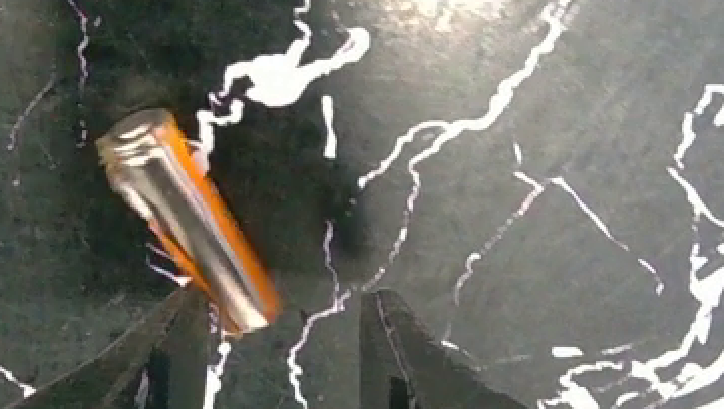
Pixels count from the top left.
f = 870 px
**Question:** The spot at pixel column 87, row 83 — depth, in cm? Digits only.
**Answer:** 13.0

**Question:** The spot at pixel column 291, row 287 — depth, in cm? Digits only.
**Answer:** 16.0

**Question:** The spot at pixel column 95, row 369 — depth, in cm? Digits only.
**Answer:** 10.1

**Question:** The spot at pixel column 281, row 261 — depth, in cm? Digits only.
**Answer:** 15.5

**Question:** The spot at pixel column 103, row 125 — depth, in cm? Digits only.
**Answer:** 13.5

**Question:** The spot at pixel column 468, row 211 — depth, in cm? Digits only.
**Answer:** 15.6

